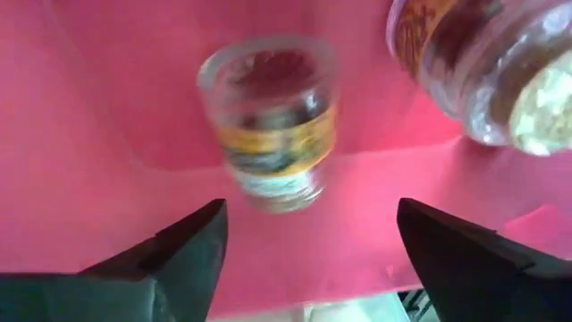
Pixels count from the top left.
### Along the direction of approach, how far does the pink tray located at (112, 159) lie ahead of the tips?
Ignoring sideways offset, the pink tray is ahead of the fingertips along the gripper's pointing direction by 2.1 centimetres.

### From fingertips to the jar located at (492, 67), what's the distance?
From the fingertips, the distance to the jar located at (492, 67) comes to 6.9 centimetres.

### side-to-side offset of the pink tray from fingertips
Relative to the jaws, the side-to-side position of the pink tray is 8.8 centimetres to the left.

### Does the robot need to move its hand up or down, as its camera sees things, to point at the pink tray?
In the wrist camera image, pointing straight at the pink tray requires the gripper to move up.

